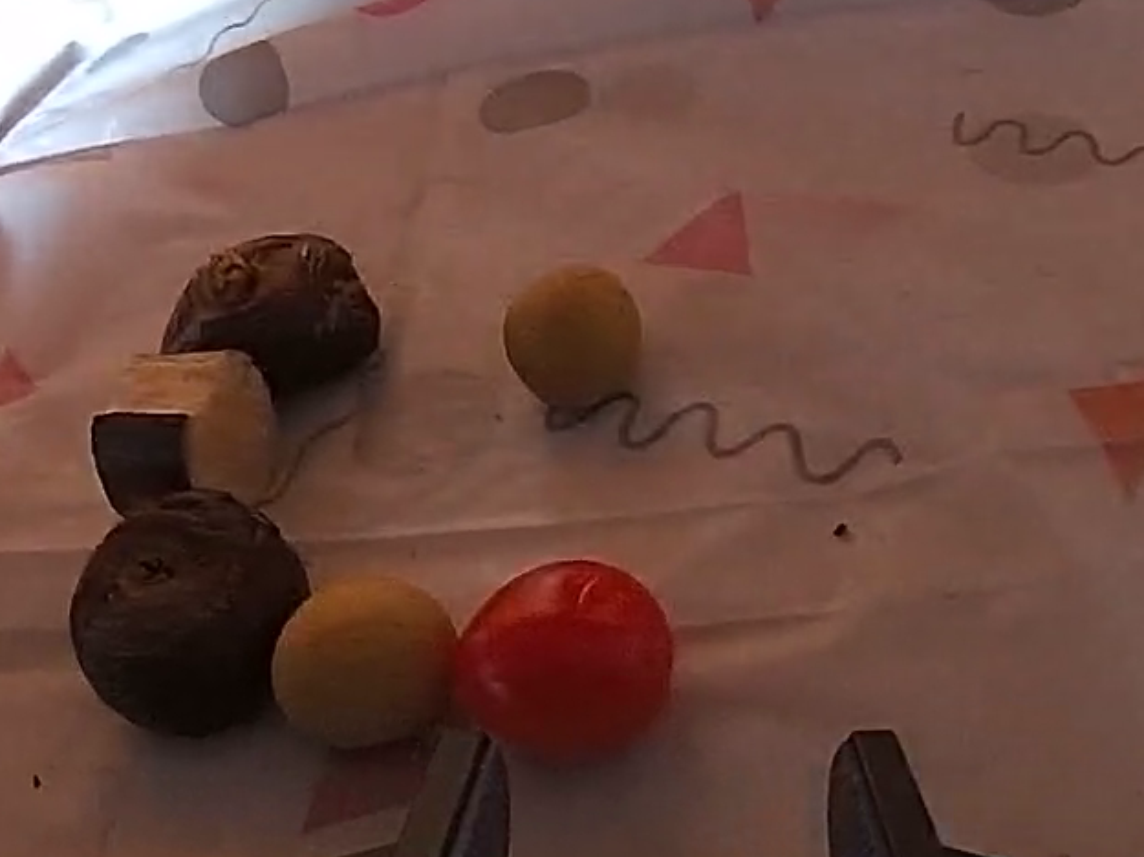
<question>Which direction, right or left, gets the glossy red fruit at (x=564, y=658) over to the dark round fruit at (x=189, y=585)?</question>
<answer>Left.</answer>
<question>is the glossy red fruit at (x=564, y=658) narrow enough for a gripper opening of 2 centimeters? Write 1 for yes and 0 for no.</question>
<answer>0</answer>
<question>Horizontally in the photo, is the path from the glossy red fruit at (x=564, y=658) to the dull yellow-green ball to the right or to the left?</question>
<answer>Left.</answer>
